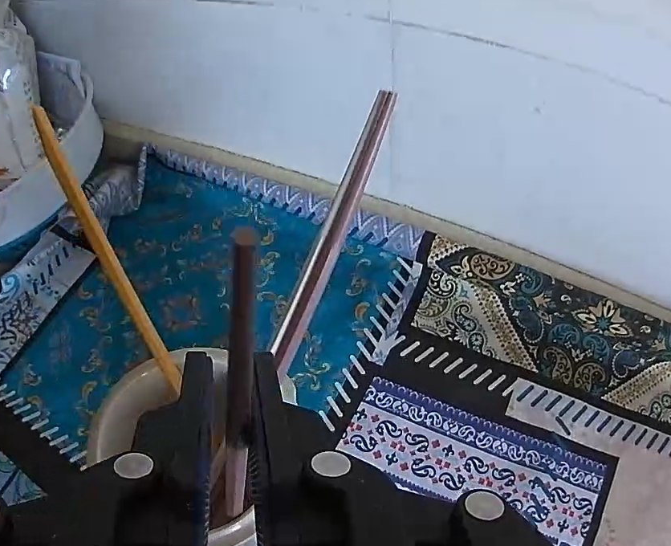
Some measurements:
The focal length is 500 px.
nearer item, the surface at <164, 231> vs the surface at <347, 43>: surface at <347, 43>
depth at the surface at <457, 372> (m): 0.304
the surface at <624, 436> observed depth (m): 0.270
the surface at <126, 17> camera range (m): 0.293
